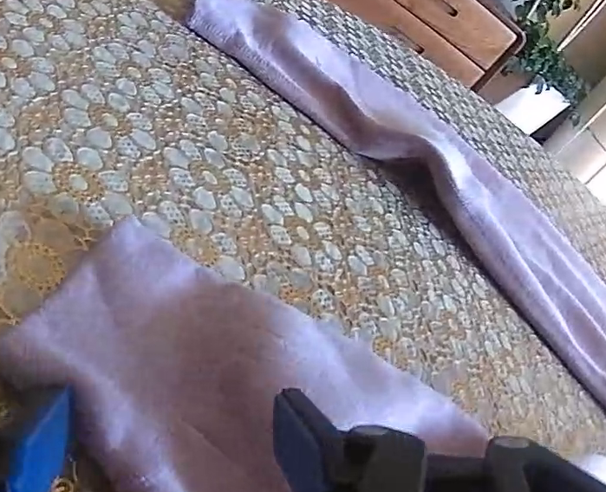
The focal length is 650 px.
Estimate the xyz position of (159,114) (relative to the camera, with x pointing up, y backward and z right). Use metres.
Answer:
(0.058, -0.279, -0.062)

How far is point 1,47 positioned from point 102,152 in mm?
67

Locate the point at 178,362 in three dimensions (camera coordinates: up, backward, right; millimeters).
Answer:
(-32, -172, -33)

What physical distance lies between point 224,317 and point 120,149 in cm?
9.8

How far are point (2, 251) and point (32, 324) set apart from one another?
32 mm

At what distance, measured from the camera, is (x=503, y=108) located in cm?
180.3

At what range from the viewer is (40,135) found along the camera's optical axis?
0.727ft

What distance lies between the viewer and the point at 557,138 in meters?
1.979

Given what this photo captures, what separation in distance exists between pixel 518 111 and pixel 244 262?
5.695 feet

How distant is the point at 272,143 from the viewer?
32.5 cm

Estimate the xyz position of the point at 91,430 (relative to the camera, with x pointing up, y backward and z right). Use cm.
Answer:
(-4.7, -15.3, -5.2)

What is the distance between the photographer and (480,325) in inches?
13.48

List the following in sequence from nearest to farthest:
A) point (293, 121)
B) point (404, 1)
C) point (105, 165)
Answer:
1. point (105, 165)
2. point (293, 121)
3. point (404, 1)

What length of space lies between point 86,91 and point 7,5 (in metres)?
0.062

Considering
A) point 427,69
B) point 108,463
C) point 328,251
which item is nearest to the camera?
point 108,463

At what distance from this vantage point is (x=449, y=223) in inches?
15.80

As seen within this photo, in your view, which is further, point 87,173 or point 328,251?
point 328,251

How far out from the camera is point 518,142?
68.2 centimetres

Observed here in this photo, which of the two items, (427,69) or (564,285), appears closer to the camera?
(564,285)

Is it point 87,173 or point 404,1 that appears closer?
point 87,173

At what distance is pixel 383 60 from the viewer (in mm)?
551

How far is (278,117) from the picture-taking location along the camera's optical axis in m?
0.349

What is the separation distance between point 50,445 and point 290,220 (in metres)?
0.190
